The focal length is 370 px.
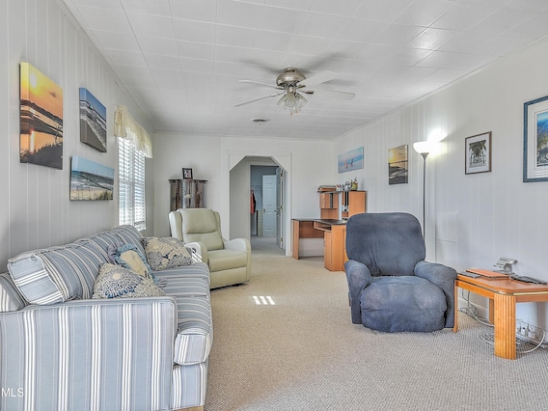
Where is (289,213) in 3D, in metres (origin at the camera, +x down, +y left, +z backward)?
(0.17, -0.33, -7.45)

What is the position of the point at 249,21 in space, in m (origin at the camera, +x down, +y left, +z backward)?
(-1.31, 0.17, -2.61)

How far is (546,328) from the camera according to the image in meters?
2.78

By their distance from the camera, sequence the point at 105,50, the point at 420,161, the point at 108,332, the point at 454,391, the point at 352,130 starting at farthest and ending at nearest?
the point at 352,130 → the point at 420,161 → the point at 105,50 → the point at 454,391 → the point at 108,332

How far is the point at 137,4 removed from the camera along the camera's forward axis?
2.40m

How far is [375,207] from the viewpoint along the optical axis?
18.7ft

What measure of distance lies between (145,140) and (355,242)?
3192 millimetres

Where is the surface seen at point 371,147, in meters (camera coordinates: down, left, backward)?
(-0.93, -1.56, -5.77)

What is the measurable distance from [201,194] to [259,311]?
3.48 m

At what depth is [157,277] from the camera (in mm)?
3059

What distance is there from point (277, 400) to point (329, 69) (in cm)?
288

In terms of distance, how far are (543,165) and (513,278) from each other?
2.98ft

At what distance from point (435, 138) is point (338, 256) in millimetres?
2405

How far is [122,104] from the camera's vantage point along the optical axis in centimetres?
413

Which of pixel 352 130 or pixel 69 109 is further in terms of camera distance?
pixel 352 130

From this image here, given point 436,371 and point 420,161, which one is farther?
point 420,161

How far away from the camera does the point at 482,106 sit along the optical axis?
3.44 metres

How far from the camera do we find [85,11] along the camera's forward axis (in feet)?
8.24

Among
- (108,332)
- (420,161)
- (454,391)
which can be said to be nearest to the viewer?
(108,332)

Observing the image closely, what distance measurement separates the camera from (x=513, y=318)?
2507mm

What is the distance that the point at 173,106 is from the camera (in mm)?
5019

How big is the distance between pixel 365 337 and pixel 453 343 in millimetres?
674

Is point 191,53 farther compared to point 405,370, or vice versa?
point 191,53
